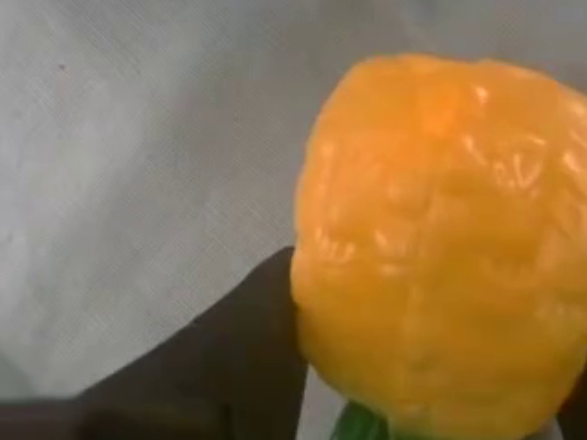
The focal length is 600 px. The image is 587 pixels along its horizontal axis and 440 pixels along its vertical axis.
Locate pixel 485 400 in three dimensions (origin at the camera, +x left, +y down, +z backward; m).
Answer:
(-0.023, 0.022, -0.072)

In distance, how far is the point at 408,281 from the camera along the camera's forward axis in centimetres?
6.9

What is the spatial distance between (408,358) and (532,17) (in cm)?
6.5

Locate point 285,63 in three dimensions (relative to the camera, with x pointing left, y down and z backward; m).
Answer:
(0.001, -0.030, -0.112)

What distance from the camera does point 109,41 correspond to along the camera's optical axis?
12.3 cm

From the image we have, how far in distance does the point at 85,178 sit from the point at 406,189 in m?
0.081

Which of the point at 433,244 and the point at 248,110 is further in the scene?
the point at 248,110

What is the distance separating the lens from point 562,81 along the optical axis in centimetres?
9.7

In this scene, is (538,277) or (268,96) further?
(268,96)

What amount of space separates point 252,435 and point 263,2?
7.8 cm

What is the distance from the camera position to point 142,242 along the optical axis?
0.404 feet

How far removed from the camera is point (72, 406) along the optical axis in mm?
38

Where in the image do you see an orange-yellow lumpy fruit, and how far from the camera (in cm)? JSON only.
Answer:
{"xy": [461, 242], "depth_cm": 6.6}

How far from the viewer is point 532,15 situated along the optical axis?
98 mm

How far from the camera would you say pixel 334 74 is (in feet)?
0.359

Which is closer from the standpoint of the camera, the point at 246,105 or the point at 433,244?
the point at 433,244

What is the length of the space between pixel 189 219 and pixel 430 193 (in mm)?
65

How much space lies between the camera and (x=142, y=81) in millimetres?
121
